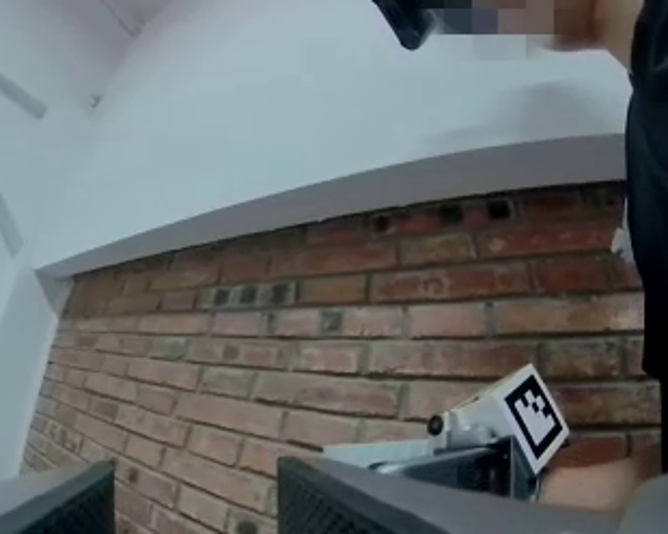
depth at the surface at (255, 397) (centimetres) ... 50.5
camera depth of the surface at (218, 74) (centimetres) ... 77.3
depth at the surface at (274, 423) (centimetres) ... 47.8
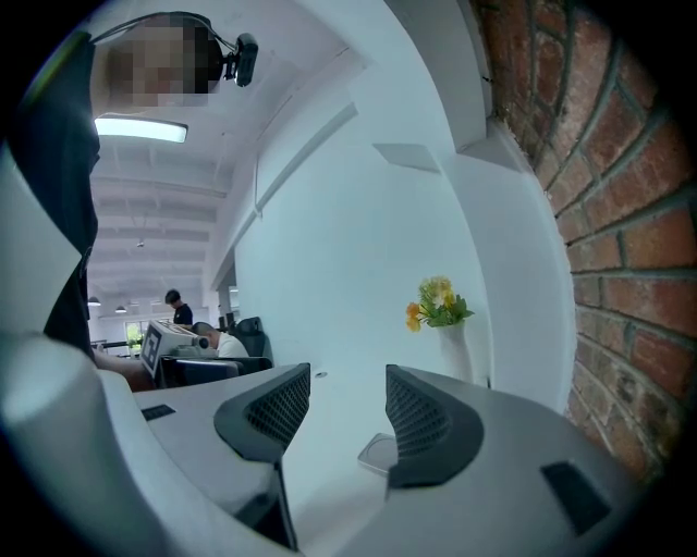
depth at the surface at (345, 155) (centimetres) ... 72.5
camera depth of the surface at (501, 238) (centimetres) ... 27.4
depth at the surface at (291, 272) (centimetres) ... 102.9
